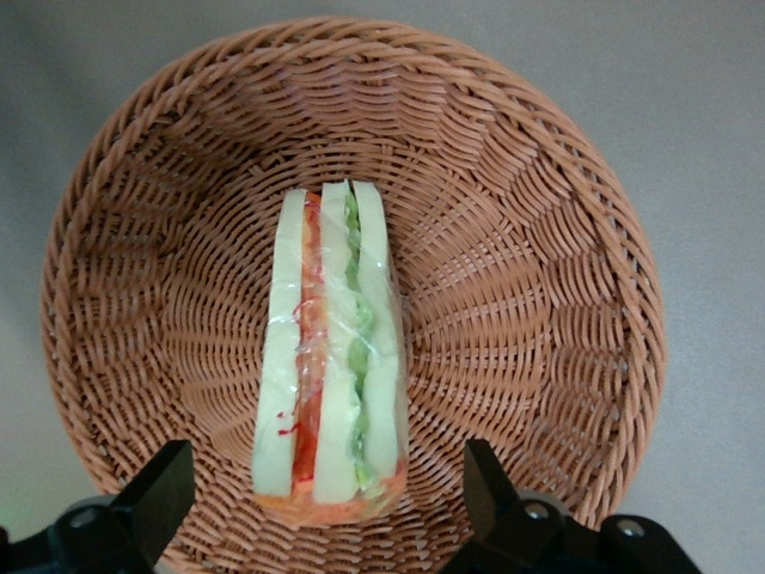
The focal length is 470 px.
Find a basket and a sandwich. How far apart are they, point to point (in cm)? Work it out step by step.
Basket: pixel (561, 239), depth ≈ 20.6 cm
Sandwich: pixel (331, 360), depth ≈ 16.0 cm
Offset across the image ≈ 10.7 cm
Depth offset = 20.6 − 16.0 = 4.6 cm
Straight-line distance = √(offset across the image² + depth offset²) = √(10.7² + 4.6²) = 11.6 cm
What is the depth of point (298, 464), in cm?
14.4
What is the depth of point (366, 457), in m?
0.146
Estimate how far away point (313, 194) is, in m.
0.215
